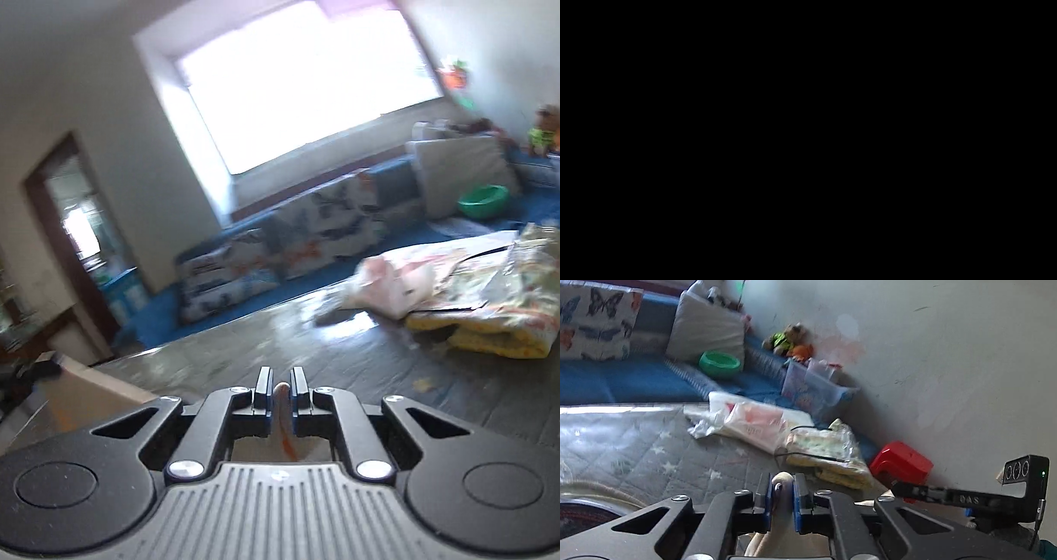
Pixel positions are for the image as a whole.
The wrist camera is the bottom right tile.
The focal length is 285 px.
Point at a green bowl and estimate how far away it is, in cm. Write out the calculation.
Position in the image: (720, 363)
Endpoints: (701, 357), (737, 374)
Size in the image = sqrt((737 - 701)**2 + (374 - 357)**2) = 40 px
Real size ~ 24.6 cm
Depth = focal length * real size / size in the image = 285 * 24.6 / 40 = 175.3 cm
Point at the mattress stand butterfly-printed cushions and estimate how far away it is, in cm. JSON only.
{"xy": [589, 319], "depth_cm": 125.7}
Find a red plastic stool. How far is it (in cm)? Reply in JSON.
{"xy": [901, 461], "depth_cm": 130.7}
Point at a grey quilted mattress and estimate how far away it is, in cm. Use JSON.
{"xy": [589, 444], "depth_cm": 35.5}
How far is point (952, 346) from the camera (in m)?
1.367
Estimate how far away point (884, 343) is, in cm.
164.3
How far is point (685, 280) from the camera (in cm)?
234.4
